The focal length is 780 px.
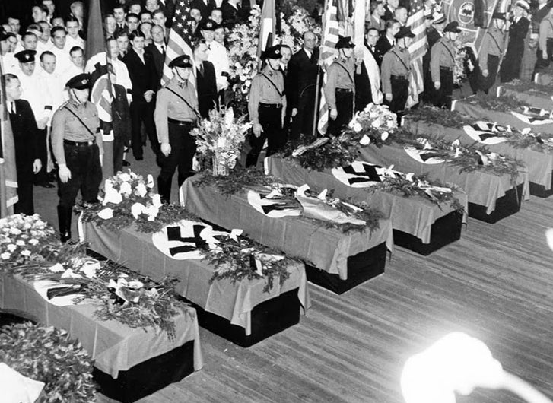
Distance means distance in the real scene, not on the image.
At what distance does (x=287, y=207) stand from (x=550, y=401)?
333cm

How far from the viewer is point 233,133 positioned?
29.8ft

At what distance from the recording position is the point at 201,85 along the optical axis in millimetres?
10367

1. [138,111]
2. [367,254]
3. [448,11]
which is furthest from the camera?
[448,11]

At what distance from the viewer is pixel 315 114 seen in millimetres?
11206

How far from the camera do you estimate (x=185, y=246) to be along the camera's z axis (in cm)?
746

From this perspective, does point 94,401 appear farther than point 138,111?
No

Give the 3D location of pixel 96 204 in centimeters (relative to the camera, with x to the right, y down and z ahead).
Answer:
(-188, 4, 819)

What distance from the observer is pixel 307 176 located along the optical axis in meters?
9.94

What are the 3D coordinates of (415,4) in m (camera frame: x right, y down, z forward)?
(2.32, -3.29, 12.94)

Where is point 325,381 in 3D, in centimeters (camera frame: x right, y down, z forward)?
(41, 153, 668)

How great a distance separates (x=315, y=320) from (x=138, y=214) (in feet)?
6.77

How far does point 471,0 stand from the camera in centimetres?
1489

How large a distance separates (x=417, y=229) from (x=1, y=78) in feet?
15.8

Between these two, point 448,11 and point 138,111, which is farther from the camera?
point 448,11

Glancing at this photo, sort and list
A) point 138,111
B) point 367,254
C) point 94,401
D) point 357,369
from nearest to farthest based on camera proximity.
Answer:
point 94,401 → point 357,369 → point 367,254 → point 138,111

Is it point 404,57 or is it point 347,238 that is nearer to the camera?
point 347,238

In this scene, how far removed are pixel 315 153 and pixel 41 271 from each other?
422 cm

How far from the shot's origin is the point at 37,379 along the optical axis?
205 inches

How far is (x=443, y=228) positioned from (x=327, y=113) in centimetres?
276

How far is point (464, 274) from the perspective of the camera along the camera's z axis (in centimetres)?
885

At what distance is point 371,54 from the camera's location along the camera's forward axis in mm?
12570

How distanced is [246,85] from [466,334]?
5338 millimetres
